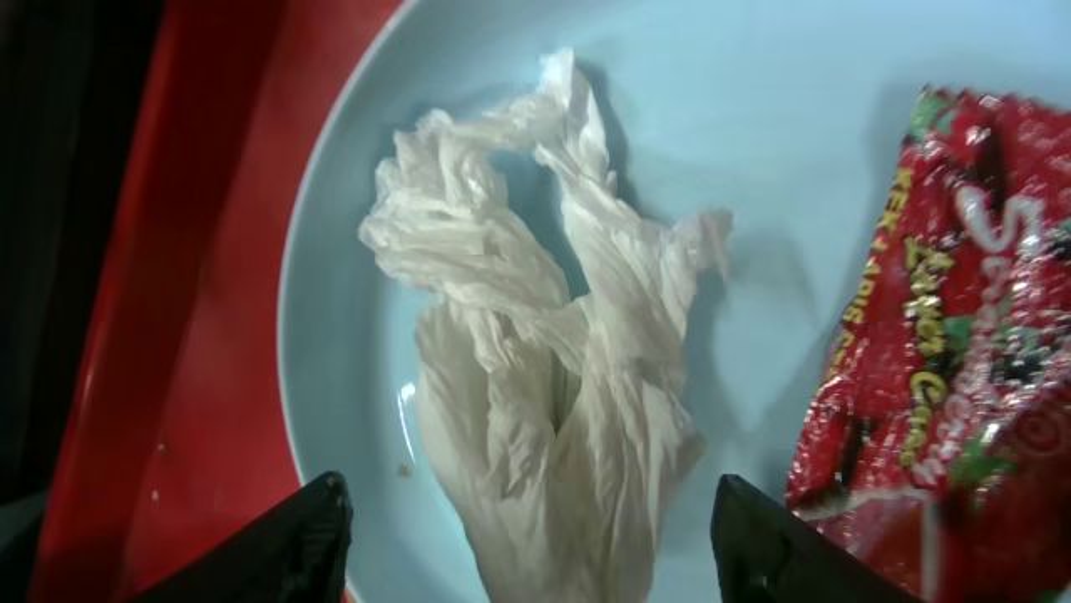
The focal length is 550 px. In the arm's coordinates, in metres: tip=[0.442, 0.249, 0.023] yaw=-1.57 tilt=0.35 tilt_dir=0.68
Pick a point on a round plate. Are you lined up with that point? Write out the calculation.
Round plate: at (757, 91)
Where the gripper would land: (529, 499)
Gap right in the image ≈ 0.036 m
Gap up in the image ≈ 0.071 m
Image right, in the arm's axes = (cos(yaw), sin(yaw)) = (cos(-1.57), sin(-1.57)) = (0.001, -1.000)
Image up, in the arm's axes = (-sin(yaw), cos(yaw)) = (1.000, 0.001)
Move = gap right × image right + gap up × image up = 0.036 × (0.001, -1.000) + 0.071 × (1.000, 0.001) = (0.071, -0.036) m
New position = tip + move = (0.442, 0.249) + (0.071, -0.036) = (0.513, 0.213) m
Length of the move = √(0.071² + (-0.036)²) = 0.080 m
Lined up (within 0.02 m)? 0.080 ≥ 0.02, so no
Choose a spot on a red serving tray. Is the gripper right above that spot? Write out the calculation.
Red serving tray: at (176, 466)
Where the gripper would land: (529, 499)
Gap right in the image ≈ -0.110 m
Gap up in the image ≈ -0.023 m, ignoring height (the point only appears above the landing spot because of the viewpoint)
Image right, in the arm's axes = (cos(yaw), sin(yaw)) = (cos(-1.57), sin(-1.57)) = (0.001, -1.000)
Image up, in the arm's axes = (-sin(yaw), cos(yaw)) = (1.000, 0.001)
Move = gap right × image right + gap up × image up = -0.110 × (0.001, -1.000) + (-0.023) × (1.000, 0.001) = (-0.023, 0.110) m
New position = tip + move = (0.442, 0.249) + (-0.023, 0.110) = (0.419, 0.359) m
Length of the move = √((-0.023)² + 0.110²) = 0.112 m
Lined up (within 0.02 m)? 0.112 ≥ 0.02, so no
